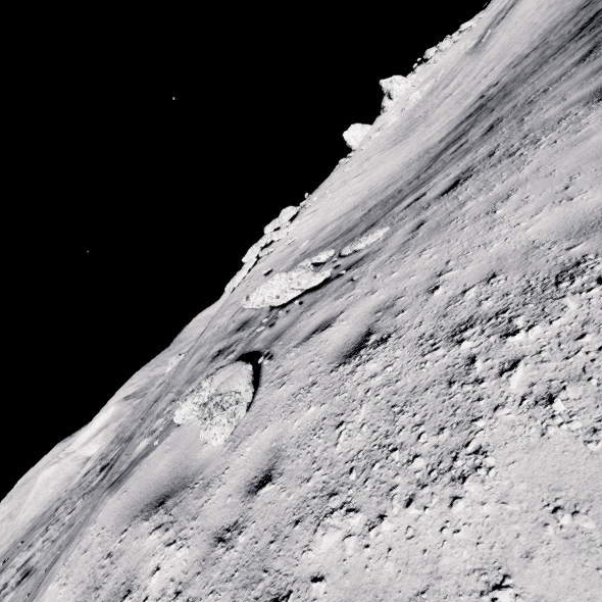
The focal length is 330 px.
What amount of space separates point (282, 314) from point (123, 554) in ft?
13.1

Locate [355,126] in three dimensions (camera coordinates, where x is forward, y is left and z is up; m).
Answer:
(39.91, -6.67, 21.30)

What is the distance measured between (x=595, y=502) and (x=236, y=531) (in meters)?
1.92

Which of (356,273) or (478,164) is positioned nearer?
(356,273)

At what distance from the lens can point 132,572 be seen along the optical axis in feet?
8.24

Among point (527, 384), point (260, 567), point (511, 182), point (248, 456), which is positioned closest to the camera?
point (527, 384)

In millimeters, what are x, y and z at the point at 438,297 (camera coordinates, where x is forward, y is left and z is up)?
(2830, -1194, 31)

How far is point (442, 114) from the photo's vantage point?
788 inches

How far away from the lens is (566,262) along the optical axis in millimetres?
2145

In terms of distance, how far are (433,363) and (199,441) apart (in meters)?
2.72

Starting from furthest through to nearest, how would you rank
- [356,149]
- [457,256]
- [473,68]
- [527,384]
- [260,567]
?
[356,149]
[473,68]
[457,256]
[260,567]
[527,384]

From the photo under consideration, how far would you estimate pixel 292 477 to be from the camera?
2175 mm

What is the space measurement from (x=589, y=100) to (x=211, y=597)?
22.7 ft

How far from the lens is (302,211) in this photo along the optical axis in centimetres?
2428

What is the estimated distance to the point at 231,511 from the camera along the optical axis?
2.29m

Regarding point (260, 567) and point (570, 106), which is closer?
point (260, 567)

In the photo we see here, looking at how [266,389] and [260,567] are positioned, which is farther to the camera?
[266,389]

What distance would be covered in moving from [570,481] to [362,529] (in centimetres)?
90

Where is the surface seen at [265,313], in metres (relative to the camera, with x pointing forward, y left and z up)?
(8.13, 0.87, -0.32)

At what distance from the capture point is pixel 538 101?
667cm

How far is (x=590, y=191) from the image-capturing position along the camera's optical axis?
2645mm

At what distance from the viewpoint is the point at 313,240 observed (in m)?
14.3

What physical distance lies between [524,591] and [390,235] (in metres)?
5.18
